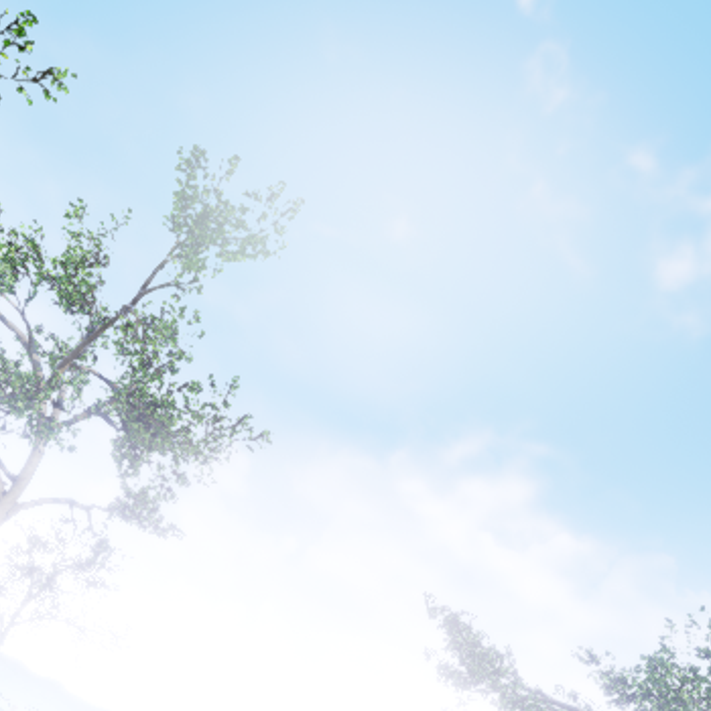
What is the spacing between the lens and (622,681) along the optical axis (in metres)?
16.6

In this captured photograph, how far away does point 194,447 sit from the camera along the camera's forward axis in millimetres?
39948

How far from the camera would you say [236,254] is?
3753 cm

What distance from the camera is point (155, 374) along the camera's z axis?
35992 millimetres

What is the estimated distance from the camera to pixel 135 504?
48.1 metres

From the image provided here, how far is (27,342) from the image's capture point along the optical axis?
42.8 meters
